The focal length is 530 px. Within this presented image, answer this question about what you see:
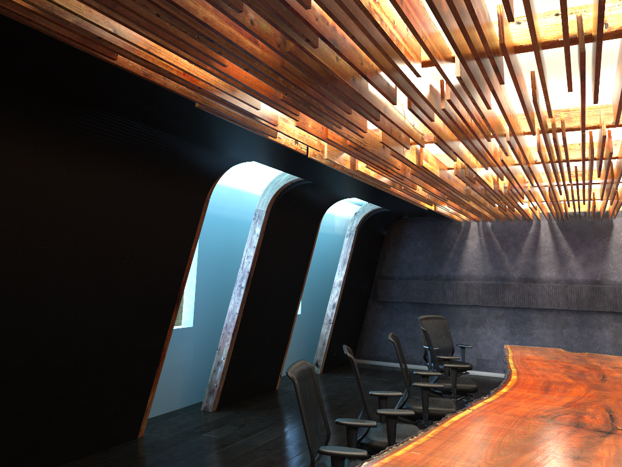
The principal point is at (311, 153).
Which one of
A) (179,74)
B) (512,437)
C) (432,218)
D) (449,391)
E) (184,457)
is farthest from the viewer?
(432,218)

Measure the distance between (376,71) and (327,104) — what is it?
469 mm

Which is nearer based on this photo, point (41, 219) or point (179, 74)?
point (179, 74)

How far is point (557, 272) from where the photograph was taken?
9996 mm

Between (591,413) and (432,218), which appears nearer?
(591,413)

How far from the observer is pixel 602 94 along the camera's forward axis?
509 centimetres

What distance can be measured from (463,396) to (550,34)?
5085mm

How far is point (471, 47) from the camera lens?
8.44 feet

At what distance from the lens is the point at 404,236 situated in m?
11.5

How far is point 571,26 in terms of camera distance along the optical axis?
9.40 ft

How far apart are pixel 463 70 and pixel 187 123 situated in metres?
2.41

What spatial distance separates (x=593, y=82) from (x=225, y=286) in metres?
6.49

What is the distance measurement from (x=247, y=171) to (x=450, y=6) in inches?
285

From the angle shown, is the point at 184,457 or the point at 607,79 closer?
the point at 607,79

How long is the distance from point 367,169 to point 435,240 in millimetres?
5843

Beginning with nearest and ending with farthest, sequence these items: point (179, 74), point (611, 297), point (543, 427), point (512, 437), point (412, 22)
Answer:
point (412, 22) → point (179, 74) → point (512, 437) → point (543, 427) → point (611, 297)

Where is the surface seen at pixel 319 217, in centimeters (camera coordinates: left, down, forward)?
(-14, 105, 871)

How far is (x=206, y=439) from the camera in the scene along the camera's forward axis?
19.4ft

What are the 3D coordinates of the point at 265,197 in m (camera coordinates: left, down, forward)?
(0.63, 0.62, 7.40)

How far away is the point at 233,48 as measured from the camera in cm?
270

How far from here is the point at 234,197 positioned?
875 centimetres

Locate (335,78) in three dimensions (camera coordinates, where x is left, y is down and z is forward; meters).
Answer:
(-0.14, -0.44, 3.14)

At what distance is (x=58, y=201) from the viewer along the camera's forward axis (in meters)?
4.49
